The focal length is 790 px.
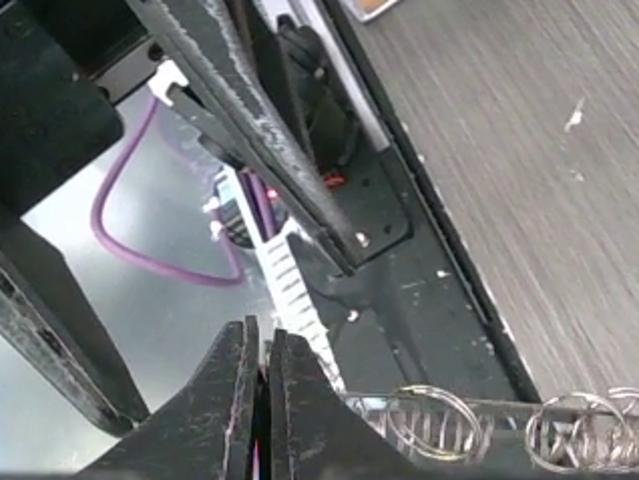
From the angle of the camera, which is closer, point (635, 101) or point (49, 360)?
point (49, 360)

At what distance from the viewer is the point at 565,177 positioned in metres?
0.50

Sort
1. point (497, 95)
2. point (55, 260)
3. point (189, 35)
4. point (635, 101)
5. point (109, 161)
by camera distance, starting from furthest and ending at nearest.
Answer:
point (109, 161) → point (497, 95) → point (635, 101) → point (55, 260) → point (189, 35)

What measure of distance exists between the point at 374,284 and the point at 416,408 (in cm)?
9.2

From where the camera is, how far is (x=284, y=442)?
0.09 metres

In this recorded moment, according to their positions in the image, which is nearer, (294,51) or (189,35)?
(189,35)

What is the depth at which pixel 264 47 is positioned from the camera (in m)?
0.20

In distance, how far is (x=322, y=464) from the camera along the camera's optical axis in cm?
8.3

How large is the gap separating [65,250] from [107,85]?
1.710 ft

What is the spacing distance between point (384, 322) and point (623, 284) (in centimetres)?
15.1

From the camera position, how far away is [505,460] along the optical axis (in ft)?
1.58

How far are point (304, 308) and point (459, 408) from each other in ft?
0.44

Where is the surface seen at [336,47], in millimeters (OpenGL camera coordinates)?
(13, 147, -604)

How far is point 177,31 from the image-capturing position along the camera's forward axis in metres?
0.15

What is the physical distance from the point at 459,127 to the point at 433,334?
14.2 centimetres

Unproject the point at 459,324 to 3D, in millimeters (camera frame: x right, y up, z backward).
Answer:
(89, -54, -507)

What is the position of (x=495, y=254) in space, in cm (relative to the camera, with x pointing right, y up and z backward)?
(11.1, -0.9, -50.7)

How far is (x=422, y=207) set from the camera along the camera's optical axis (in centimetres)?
54.1

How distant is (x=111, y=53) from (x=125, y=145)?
49.6 cm

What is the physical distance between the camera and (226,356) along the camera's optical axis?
0.12 meters

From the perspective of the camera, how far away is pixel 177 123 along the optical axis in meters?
0.66

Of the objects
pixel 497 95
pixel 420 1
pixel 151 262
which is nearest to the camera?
pixel 497 95

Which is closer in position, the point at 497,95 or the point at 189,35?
the point at 189,35
